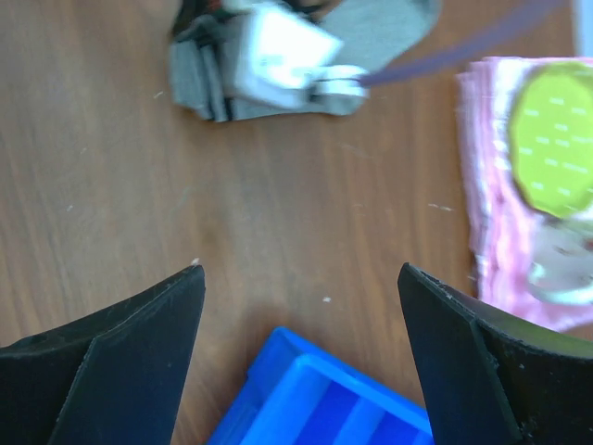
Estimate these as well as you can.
For this frame, decide whether the end effector is aligned with the sock @ (x=195, y=79) to within 2 inches.
no
is the pink cloth @ (x=486, y=185) more right than the gripper fingers
yes
The blue bin @ (x=314, y=394) sits on which side of the fingers, left or right?
right
How far forward is the sock @ (x=195, y=79), measured from the fingertips along where the gripper points? No need to be exact.
8 inches
